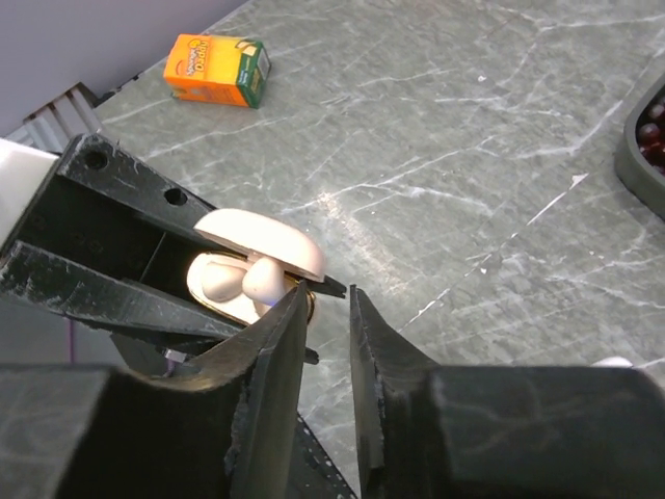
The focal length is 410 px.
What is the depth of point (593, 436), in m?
0.03
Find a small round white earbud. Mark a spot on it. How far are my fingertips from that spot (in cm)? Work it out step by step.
Where the fingertips would meet: pixel (325, 298), depth ≈ 14.9 cm
Small round white earbud: pixel (220, 280), depth ≈ 15.3 cm
Ahead = object depth − fingertip depth = 15.3 − 14.9 = 0.4 cm
Right of the fingertips ≈ -3.9 cm
Down from the fingertips ≈ -0.6 cm
Straight-line distance = √(ahead² + right² + down²) = √(0.4² + (-3.9)² + (-0.6)²) = 4.0 cm
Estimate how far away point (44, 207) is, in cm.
16.3
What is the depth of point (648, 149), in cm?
43.3
